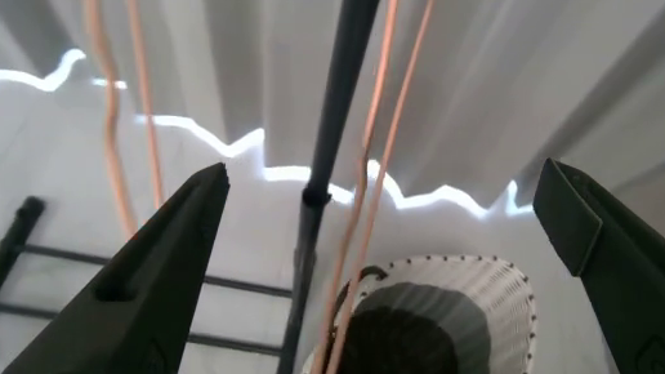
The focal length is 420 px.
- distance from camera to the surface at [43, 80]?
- 125.6 centimetres
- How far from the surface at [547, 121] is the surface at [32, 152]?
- 134.5 centimetres
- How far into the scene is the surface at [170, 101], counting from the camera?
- 111.2 centimetres
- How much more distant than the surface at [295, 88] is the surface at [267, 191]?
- 27.8 centimetres
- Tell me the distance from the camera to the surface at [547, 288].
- 122.9 centimetres
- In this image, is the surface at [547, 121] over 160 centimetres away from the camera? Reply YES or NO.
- NO
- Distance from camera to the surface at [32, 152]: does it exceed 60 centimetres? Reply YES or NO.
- YES
